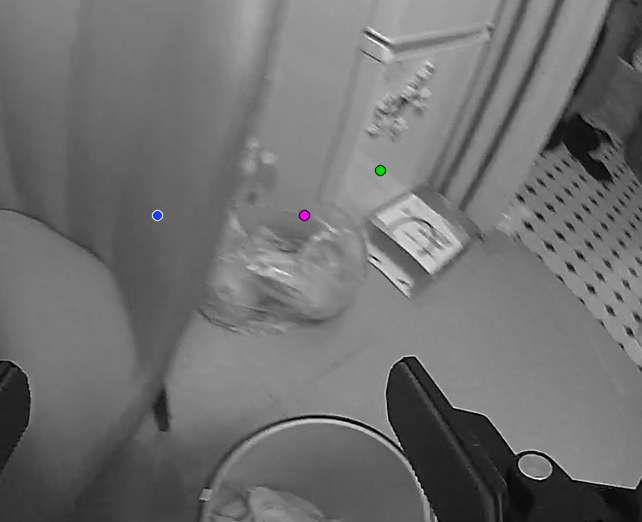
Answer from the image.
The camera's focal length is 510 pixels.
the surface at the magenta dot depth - 94 centimeters
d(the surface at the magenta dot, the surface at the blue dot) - 54 centimeters
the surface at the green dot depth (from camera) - 112 centimeters
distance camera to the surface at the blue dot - 42 centimeters
